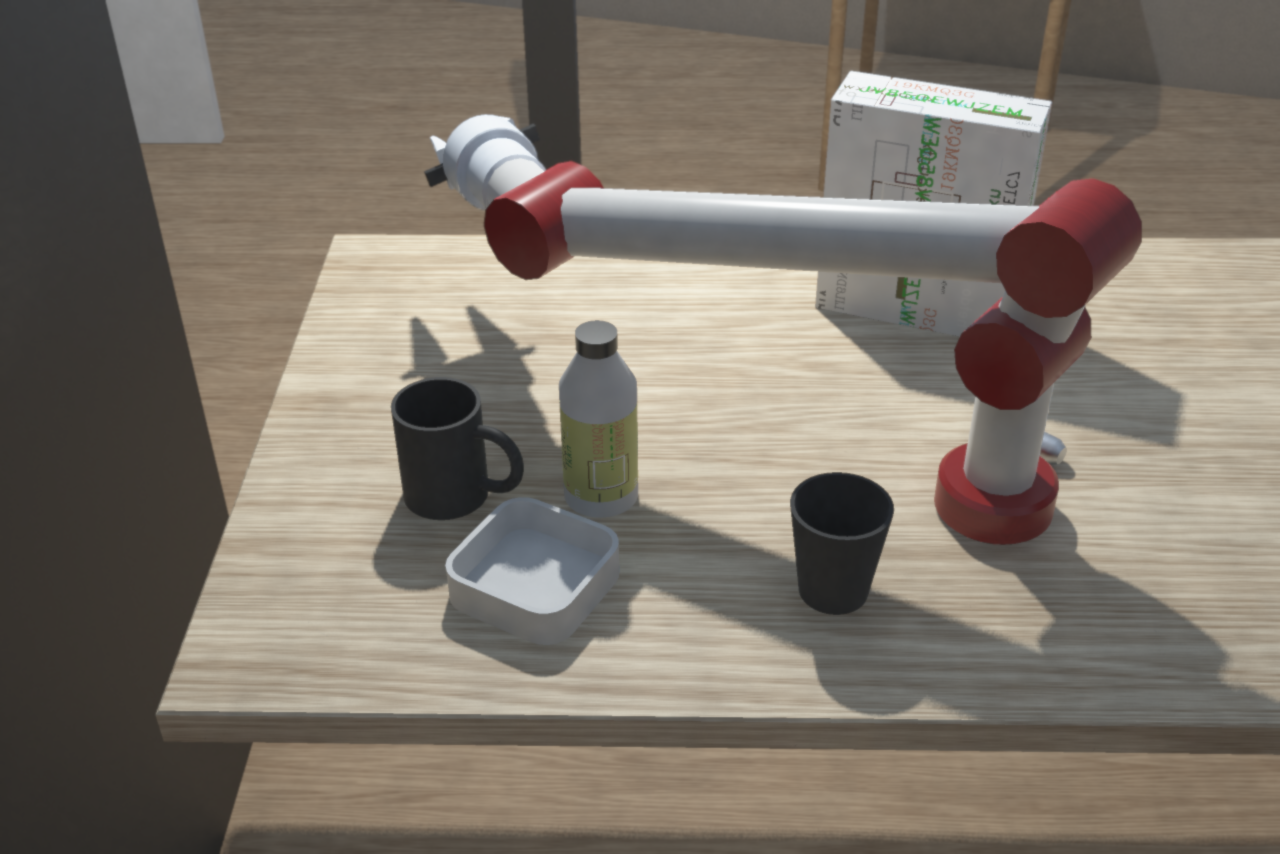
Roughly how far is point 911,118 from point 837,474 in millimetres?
339

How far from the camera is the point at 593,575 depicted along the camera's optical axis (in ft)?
3.244

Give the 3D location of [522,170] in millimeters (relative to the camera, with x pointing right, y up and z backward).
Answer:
(-90, 198, -1116)

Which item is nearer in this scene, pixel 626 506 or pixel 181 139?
pixel 626 506

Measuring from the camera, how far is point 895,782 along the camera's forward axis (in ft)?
5.597

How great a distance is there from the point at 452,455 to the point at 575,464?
8.9 cm

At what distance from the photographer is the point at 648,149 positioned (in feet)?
9.825

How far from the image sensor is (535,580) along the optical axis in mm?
1024

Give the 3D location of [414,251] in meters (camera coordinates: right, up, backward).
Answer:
(-0.216, 0.168, -1.389)

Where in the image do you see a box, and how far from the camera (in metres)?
(927, 164), 1.184 metres

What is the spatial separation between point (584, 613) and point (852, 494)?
0.662ft

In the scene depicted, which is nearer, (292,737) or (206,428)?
(292,737)

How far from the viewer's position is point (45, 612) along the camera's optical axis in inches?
46.17

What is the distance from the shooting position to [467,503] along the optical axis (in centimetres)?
107.9

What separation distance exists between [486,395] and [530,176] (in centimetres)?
19.7

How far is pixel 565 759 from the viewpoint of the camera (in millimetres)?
1737

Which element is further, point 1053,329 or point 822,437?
point 822,437

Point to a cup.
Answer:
(832, 559)

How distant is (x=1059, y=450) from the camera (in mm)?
1112
